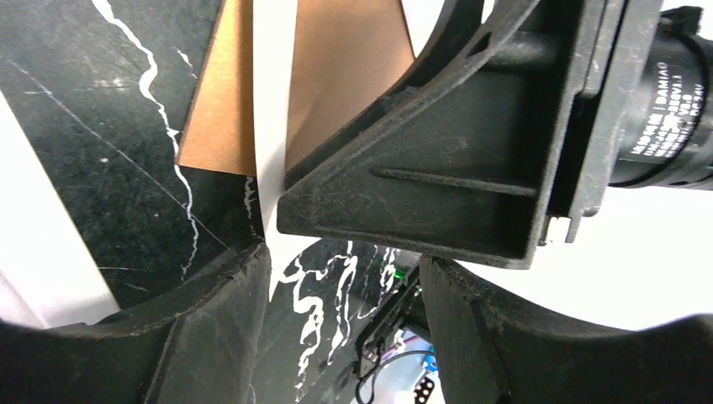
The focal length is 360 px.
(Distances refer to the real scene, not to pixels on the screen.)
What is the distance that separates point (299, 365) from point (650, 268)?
531 millimetres

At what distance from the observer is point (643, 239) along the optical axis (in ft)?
1.65

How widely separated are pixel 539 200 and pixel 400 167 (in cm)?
4.1

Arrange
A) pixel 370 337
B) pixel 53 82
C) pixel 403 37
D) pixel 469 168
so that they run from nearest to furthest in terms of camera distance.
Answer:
1. pixel 53 82
2. pixel 469 168
3. pixel 403 37
4. pixel 370 337

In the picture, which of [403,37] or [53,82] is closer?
[53,82]

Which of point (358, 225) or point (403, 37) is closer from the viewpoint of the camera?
point (358, 225)

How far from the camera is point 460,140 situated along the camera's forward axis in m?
0.11

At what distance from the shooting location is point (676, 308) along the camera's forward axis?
516 mm

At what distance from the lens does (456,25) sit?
0.15 metres

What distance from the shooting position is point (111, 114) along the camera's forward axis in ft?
0.32

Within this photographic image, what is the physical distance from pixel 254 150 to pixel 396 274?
0.837 feet

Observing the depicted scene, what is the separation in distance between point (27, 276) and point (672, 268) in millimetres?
672

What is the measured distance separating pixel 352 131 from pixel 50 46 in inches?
3.92

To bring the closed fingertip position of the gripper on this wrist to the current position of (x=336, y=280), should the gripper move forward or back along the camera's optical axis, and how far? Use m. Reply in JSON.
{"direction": "forward", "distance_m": 0.104}

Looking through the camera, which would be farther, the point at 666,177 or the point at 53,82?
the point at 666,177

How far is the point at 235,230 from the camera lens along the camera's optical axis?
152 mm

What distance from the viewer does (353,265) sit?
0.875ft

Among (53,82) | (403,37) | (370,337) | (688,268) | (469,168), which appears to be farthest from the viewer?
(688,268)

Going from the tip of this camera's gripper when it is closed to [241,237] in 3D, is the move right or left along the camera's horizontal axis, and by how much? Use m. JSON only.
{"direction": "left", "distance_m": 0.044}

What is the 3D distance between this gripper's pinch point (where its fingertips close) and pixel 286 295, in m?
0.07

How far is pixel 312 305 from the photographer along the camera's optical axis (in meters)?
0.24

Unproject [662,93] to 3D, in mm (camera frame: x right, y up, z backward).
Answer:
(100, 36, -115)

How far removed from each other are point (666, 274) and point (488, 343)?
0.60 m

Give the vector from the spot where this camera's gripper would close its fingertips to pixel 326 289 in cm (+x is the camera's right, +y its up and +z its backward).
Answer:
(-1.4, -3.9, -9.7)

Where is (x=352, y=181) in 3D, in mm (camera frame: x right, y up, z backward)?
(1, 8, -114)

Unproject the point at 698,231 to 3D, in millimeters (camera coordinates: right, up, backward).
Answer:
(447, -33, -461)

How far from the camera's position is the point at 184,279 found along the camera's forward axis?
0.14 meters
